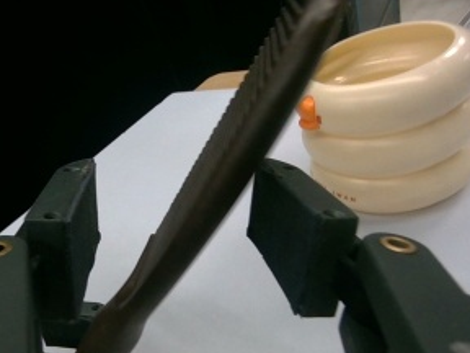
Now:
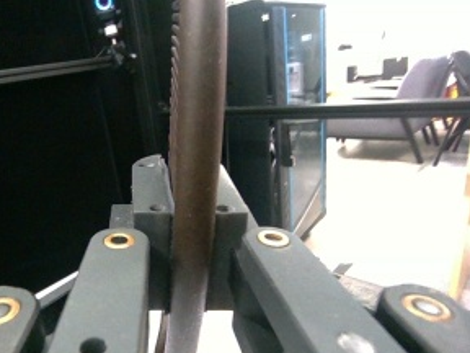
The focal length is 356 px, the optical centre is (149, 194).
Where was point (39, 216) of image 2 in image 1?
[99, 102]
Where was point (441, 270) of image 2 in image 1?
out of view
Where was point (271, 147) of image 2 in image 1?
out of view
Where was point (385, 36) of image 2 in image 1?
out of view
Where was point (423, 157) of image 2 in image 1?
out of view
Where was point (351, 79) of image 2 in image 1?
out of view
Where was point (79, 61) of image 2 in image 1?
out of view
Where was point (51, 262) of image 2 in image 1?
hidden
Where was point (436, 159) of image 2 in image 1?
out of view
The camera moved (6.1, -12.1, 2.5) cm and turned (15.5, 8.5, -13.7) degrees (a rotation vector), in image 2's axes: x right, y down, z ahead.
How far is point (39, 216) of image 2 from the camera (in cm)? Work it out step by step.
Match in image 1: (99, 102)
Lens distortion: small
With the camera's turn undone = (99, 102) rotated by (-15.5, -8.5, 13.7) degrees = (59, 183)
Parallax in y = 183 - 216 = -33 px
Pixels from centre = 183 - 194 = -11 px
Depth = (focal length * move down - pixels from centre * move ahead) / parallax = (356 * (-12.1) - (-11) * 2.5) / (-33) = (-4307.6 - (-27.5)) / (-33) = -4280.1 / (-33) = 129.7 cm
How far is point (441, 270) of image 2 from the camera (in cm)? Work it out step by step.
Match in image 1: out of view, so can't triangulate
Estimated depth ~ 153.4 cm
